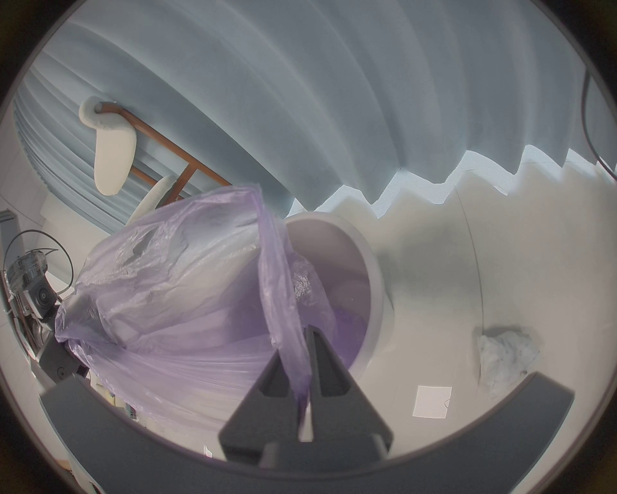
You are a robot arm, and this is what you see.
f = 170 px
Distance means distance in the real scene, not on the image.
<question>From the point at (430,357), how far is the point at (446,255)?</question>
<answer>About 7.9 in, straight-line.</answer>
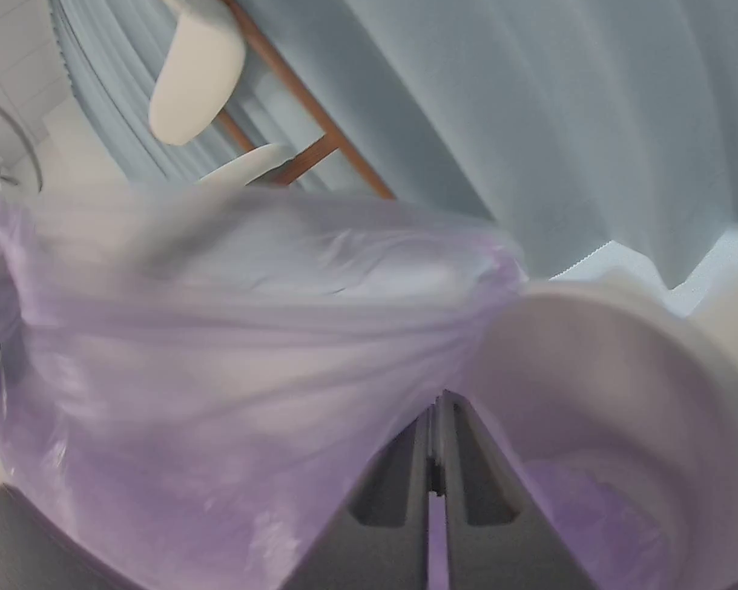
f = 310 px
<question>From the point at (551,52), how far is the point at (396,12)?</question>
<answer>About 7.0 in, straight-line.</answer>
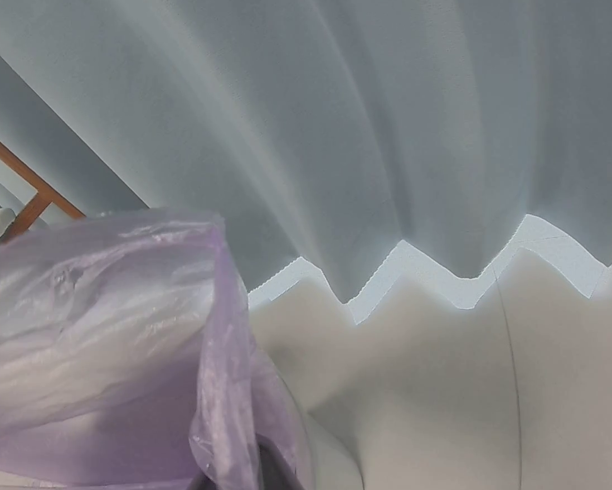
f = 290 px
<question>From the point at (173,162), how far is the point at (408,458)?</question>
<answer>About 18.4 in, straight-line.</answer>
